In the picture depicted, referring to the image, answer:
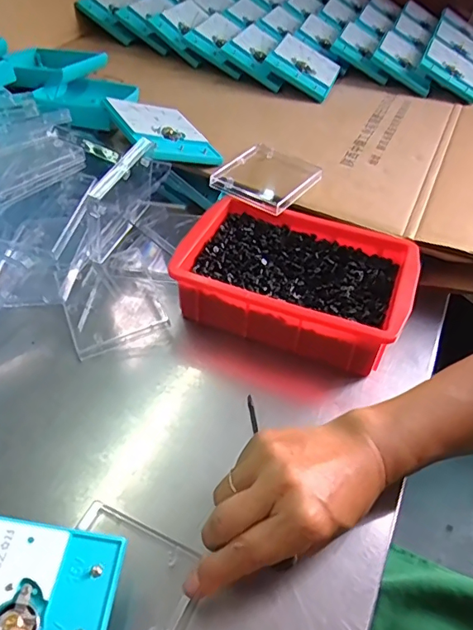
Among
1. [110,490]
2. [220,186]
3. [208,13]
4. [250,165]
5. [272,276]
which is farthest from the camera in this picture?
[208,13]

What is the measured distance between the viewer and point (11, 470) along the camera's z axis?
347mm

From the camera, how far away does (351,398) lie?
0.40m

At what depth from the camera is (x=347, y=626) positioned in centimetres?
28.5

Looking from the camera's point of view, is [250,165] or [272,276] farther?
[250,165]

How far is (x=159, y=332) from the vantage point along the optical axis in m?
0.44

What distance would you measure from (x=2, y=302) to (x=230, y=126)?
340 mm

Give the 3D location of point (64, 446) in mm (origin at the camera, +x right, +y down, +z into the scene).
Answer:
(-129, 98, 360)

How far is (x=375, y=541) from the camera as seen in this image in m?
0.32

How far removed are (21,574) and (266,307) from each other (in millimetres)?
245

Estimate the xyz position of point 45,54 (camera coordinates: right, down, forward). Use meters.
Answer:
(-0.258, -0.353, 0.649)

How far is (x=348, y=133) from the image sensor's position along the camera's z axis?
0.61 metres

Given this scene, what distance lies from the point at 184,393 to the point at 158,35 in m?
0.56

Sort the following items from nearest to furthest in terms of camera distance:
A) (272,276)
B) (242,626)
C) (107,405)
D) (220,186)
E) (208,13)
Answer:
1. (242,626)
2. (107,405)
3. (272,276)
4. (220,186)
5. (208,13)

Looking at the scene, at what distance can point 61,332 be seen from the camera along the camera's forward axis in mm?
432

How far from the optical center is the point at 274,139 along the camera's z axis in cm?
56.6

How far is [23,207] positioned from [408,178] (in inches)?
16.22

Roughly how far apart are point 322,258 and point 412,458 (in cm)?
21.4

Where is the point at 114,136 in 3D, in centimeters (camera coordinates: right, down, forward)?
(-13.9, -20.4, 54.5)

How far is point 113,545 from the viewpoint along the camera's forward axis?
269mm

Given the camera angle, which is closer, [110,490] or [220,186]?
[110,490]

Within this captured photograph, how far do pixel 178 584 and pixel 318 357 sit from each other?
0.694ft

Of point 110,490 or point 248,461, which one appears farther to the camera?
point 110,490
